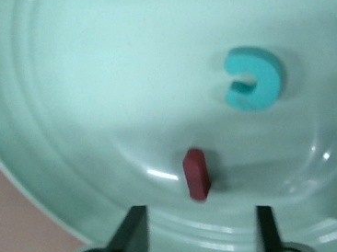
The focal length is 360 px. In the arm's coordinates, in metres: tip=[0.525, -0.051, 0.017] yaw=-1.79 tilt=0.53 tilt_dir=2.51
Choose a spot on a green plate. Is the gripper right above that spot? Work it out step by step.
Green plate: pixel (37, 30)
Spot straight below the gripper: (208, 201)
Gap right in the image ≈ -0.068 m
Gap up in the image ≈ 0.084 m
Image right, in the arm's axes = (cos(yaw), sin(yaw)) = (cos(-1.79), sin(-1.79)) = (-0.217, -0.976)
Image up, in the arm's axes = (-sin(yaw), cos(yaw)) = (0.976, -0.217)
Move = gap right · image right + gap up · image up = -0.068 · (-0.217, -0.976) + 0.084 · (0.976, -0.217) = (0.097, 0.048) m
New position = tip + move = (0.525, -0.051) + (0.097, 0.048) = (0.622, -0.003) m
Distance to move = √(0.097² + 0.048²) = 0.108 m
Lined up (within 0.02 m)? 0.108 ≥ 0.02, so no
